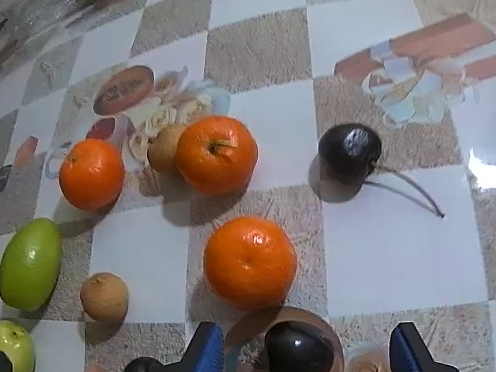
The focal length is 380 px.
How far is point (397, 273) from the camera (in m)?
0.155
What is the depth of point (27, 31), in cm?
33.5
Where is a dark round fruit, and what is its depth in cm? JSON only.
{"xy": [299, 354], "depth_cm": 13.6}
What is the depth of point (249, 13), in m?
0.223
